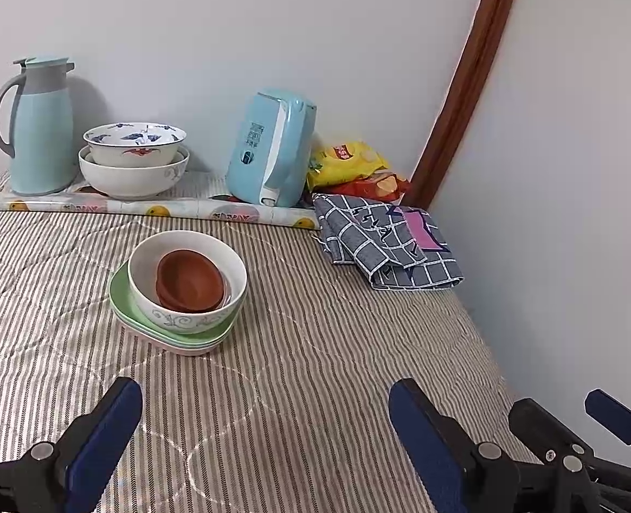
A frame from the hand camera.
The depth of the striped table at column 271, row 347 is 36.6 cm.
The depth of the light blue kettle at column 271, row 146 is 52.3 cm.
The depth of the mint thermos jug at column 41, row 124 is 36.3 cm.
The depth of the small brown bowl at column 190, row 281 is 32.6 cm.
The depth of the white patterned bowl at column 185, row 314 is 27.2 cm.
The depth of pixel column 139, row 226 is 44.9 cm.
